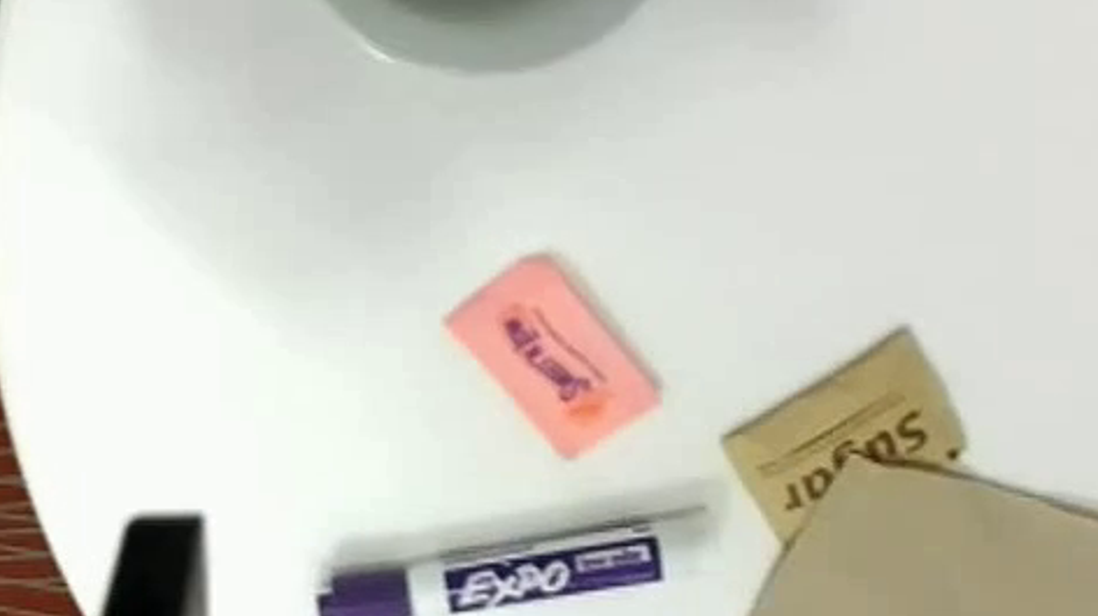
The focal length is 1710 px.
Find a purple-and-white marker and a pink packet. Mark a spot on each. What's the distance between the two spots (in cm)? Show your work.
Purple-and-white marker: pixel (612, 556), depth ~ 51.1 cm
Pink packet: pixel (529, 328), depth ~ 48.2 cm
Offset across the image ~ 7.3 cm
Depth offset = 51.1 - 48.2 = 2.9 cm
Total distance = sqrt(offset across the image**2 + depth offset**2) = sqrt(7.3**2 + 2.9**2) = 7.9 cm
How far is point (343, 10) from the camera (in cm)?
38.0
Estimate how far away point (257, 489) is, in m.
0.50
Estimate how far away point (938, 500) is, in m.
0.52
